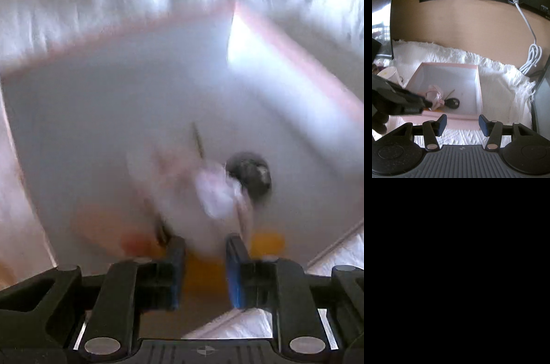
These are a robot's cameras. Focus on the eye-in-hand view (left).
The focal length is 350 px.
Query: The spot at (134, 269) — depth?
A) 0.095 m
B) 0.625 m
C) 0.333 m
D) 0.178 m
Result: A
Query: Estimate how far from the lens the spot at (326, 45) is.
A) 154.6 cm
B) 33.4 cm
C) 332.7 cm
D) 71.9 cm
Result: B
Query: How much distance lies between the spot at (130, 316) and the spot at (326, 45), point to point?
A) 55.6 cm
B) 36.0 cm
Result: B
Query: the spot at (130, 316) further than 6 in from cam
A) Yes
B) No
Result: B
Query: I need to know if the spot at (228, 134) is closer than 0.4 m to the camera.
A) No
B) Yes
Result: B
